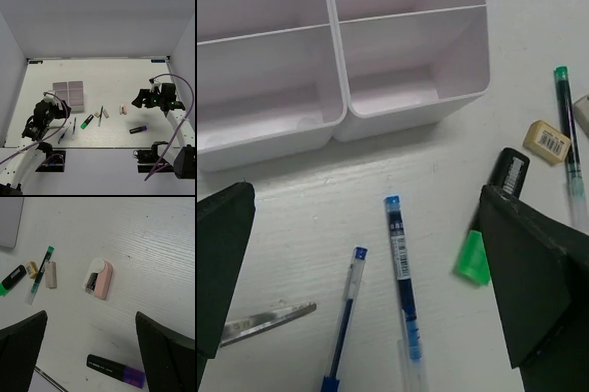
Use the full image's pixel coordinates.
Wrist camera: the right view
Compared with the jaws, the green-black highlighter @ x=475, y=258 is off to the right.
To be level with the dark pen @ x=574, y=142, the gripper must still advance 0.14 metres.
To grasp the dark pen @ x=574, y=142, the jaws have to slide right.
